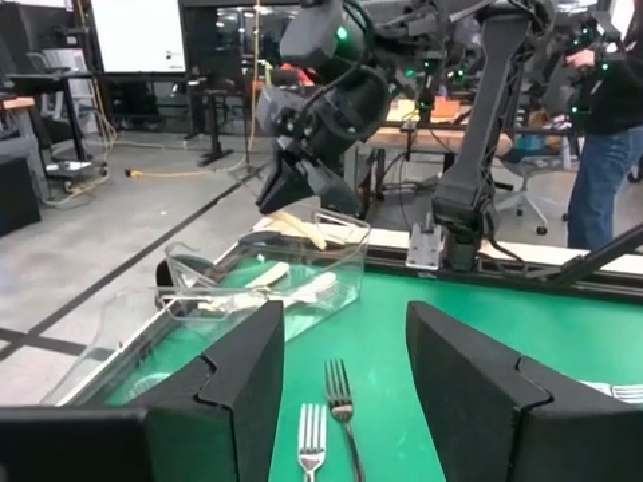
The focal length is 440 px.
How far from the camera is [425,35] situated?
42.6 centimetres

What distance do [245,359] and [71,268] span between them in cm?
263.1

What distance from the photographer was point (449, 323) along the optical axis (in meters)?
0.091

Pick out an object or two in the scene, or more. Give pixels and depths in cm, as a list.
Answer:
- person (623,93): 162.1 cm

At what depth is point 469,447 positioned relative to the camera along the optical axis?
0.074m

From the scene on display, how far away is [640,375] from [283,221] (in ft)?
1.921

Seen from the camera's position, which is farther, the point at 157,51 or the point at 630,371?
the point at 157,51

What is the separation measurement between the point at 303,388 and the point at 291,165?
240 millimetres

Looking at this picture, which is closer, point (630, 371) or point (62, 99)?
point (630, 371)

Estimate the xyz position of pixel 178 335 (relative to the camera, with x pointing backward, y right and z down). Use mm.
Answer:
(-533, -178, 118)

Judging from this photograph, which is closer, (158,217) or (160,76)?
(158,217)

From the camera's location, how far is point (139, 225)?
9.418 ft

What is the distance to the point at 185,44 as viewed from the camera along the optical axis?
4.084m

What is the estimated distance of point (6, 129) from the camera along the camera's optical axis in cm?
299.1

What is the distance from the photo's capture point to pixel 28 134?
119.18 inches

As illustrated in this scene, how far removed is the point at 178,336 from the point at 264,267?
0.640 ft

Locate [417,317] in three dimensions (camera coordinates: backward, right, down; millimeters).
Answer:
(-97, 21, 17)

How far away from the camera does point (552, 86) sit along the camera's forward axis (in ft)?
6.604
